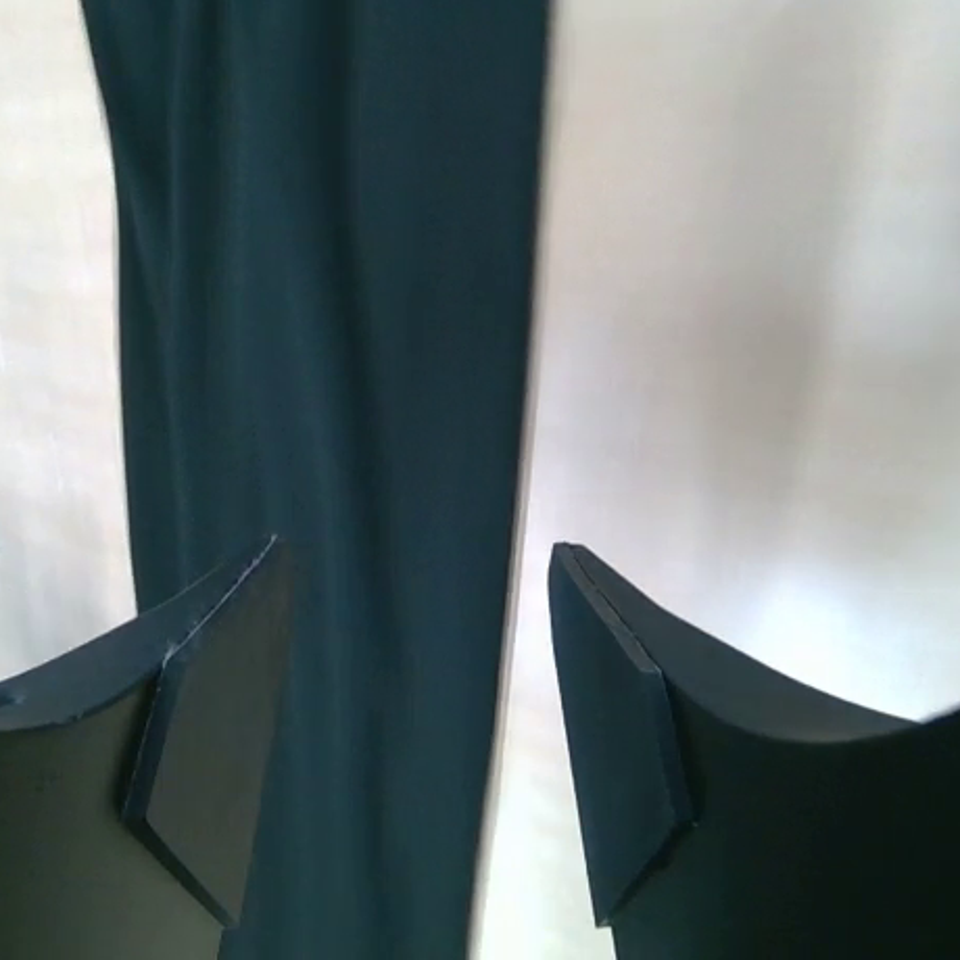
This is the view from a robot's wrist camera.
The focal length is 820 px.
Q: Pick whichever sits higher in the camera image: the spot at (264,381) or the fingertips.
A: The spot at (264,381)
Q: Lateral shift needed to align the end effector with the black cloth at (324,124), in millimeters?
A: Left 29 mm
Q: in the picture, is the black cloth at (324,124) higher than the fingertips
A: Yes
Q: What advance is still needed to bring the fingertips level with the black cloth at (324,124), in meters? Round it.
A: 0.15 m
